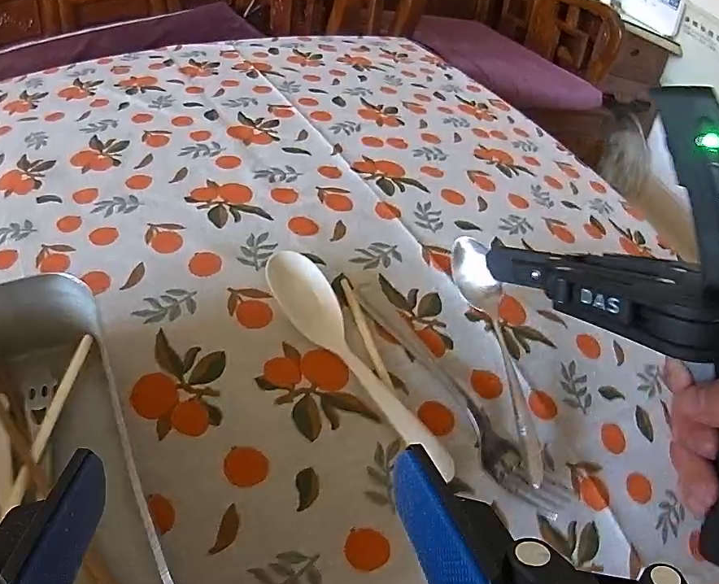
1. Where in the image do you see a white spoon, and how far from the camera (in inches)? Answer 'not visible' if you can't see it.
(318, 302), 11 inches
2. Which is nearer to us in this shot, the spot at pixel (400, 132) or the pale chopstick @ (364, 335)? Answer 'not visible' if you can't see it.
pale chopstick @ (364, 335)
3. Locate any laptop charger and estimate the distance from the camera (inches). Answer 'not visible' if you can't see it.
not visible
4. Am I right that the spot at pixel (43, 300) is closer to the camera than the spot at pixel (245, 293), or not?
Yes.
